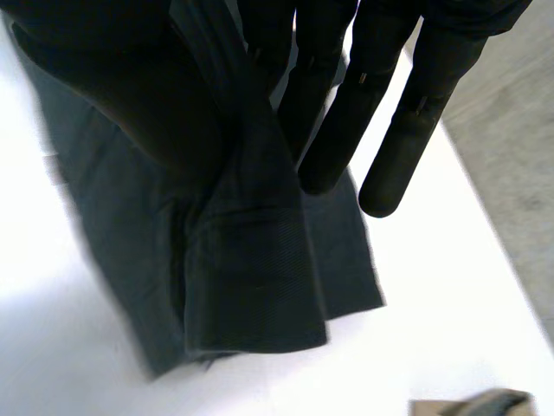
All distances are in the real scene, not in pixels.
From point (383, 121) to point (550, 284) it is 38.2cm.
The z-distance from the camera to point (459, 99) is 64.8cm.
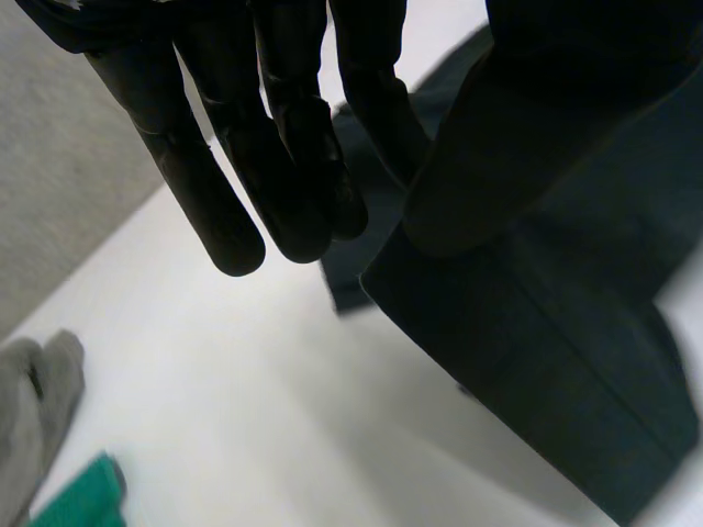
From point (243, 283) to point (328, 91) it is 34.7cm.
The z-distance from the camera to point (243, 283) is 44.9cm.
